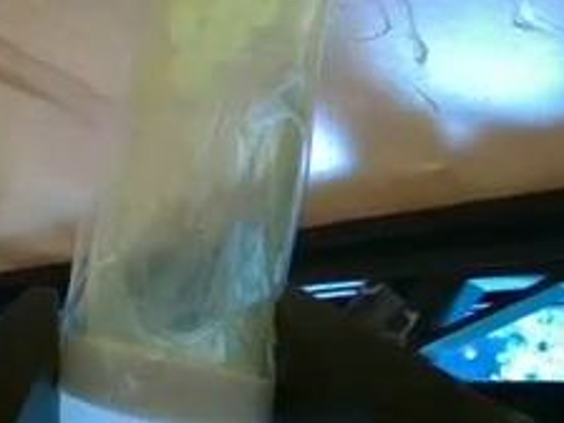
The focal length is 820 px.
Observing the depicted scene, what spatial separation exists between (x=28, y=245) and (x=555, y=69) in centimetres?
20.0

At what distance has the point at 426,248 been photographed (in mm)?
267

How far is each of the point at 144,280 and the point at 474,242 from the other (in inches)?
6.86

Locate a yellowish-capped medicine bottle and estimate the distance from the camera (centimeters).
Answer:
[197,152], 10.7 centimeters

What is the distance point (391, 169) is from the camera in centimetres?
22.9

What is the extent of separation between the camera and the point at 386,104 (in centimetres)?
18.7

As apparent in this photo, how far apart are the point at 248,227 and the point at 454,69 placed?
81mm

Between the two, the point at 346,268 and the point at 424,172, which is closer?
the point at 424,172

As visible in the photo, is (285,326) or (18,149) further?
(18,149)

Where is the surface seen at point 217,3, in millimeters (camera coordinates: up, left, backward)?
(28, 9, -111)

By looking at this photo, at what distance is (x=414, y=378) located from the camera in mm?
84

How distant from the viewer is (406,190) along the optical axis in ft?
0.806

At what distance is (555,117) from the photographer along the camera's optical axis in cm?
19.8

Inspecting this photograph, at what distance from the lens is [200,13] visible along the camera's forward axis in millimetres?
111

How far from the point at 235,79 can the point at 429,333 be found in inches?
6.50

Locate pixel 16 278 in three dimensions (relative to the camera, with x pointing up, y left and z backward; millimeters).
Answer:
(-29, 115, -342)

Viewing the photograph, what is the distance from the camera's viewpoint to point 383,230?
0.270 meters

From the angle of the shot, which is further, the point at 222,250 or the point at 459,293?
the point at 459,293
